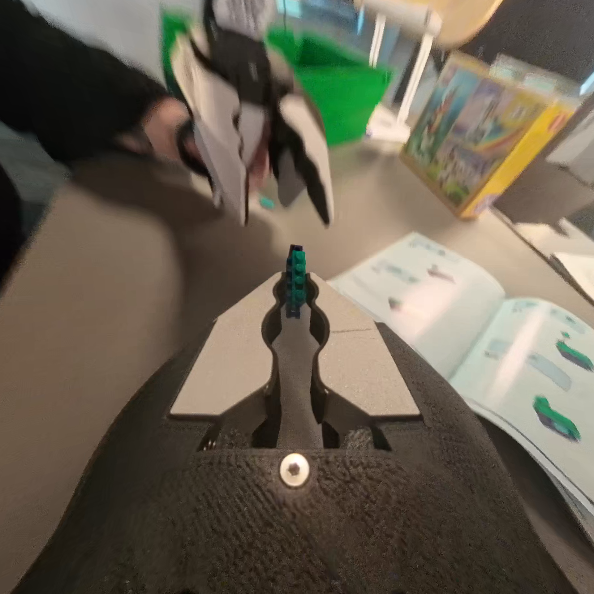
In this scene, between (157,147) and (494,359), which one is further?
(157,147)

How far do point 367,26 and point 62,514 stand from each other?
3.302m

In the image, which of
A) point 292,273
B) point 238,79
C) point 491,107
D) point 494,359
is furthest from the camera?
point 491,107

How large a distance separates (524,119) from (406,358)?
15.03 inches

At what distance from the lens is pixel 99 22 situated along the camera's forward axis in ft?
5.977

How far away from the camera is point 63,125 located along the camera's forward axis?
23.9 cm

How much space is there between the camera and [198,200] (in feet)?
0.891

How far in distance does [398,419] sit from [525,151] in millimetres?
412

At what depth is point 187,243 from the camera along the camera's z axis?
23.0cm

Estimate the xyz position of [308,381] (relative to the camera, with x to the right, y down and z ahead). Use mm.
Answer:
(8, 59, 176)

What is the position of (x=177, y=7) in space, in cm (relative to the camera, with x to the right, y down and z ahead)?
(-87.8, -212.4, 183.1)

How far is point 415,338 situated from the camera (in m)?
0.199

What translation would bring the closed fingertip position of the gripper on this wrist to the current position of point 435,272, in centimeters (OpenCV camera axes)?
(14.7, -1.3, 11.1)

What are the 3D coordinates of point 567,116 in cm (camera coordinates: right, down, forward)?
(30.7, -20.4, 28.2)

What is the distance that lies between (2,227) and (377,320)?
311mm

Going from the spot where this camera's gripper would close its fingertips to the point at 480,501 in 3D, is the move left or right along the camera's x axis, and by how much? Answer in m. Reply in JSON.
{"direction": "right", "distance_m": 0.036}

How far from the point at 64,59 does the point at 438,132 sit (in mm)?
465

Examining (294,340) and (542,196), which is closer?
(294,340)

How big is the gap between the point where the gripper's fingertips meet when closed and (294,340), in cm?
6.2

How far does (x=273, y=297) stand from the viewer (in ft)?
0.364

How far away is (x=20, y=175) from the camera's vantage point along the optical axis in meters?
1.327

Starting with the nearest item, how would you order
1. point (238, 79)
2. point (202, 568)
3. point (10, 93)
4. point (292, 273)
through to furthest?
point (202, 568) → point (292, 273) → point (238, 79) → point (10, 93)

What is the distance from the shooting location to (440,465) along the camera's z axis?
5.4 centimetres

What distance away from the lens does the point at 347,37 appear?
221.0 centimetres

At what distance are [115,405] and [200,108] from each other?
0.175 metres

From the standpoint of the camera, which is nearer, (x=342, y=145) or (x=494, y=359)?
(x=494, y=359)

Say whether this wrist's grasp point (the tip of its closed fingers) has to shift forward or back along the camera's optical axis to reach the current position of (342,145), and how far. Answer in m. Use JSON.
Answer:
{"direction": "forward", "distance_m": 0.297}
